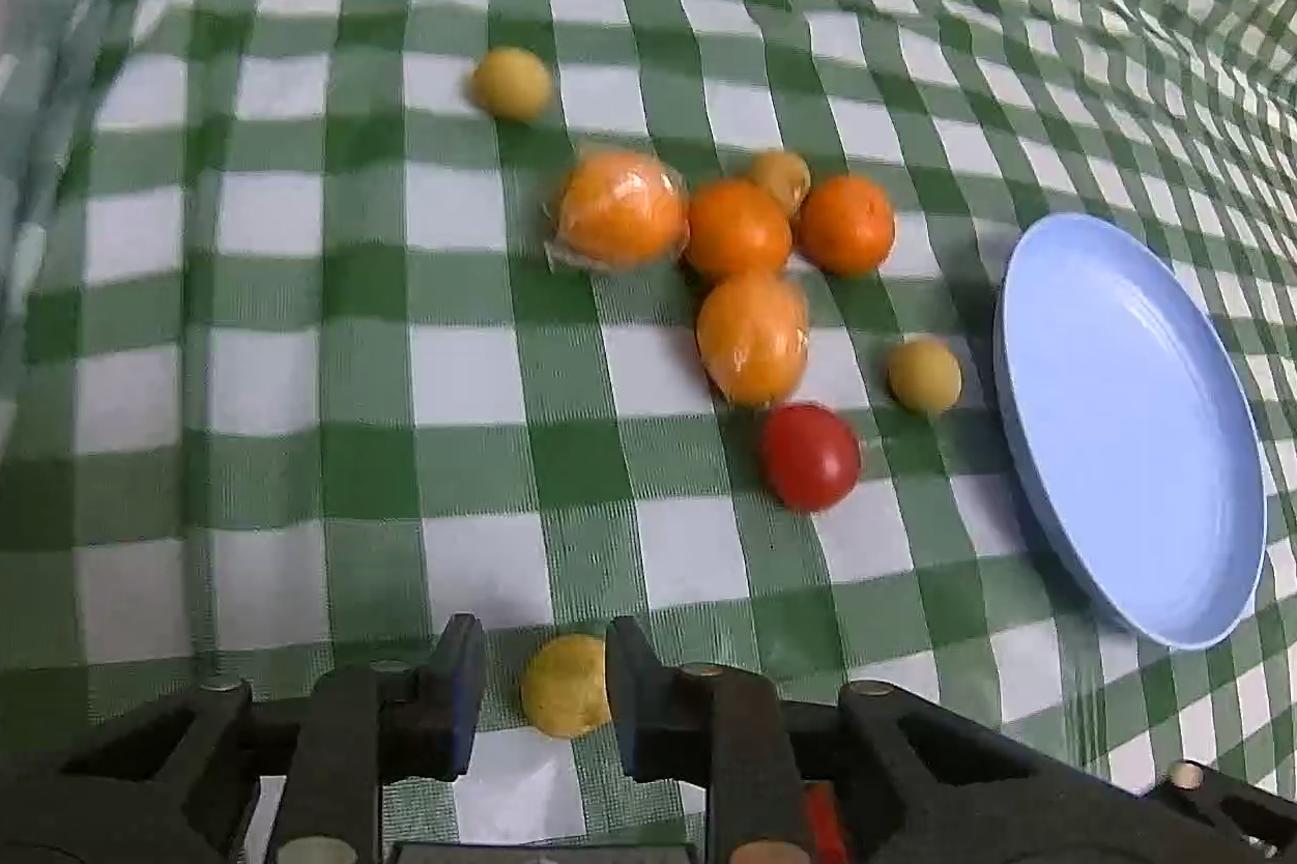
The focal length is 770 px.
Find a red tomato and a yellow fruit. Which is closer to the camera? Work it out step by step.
Red tomato: at (809, 455), depth ≈ 21.6 cm
Yellow fruit: at (566, 685), depth ≈ 18.0 cm
Depths: 18.0 < 21.6
Answer: yellow fruit
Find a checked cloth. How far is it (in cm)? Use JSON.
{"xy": [321, 376], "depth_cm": 21.0}
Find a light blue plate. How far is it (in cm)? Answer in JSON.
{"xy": [1191, 502], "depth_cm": 26.6}
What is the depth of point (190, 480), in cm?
19.0
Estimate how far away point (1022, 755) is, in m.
0.070
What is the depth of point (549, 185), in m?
0.253
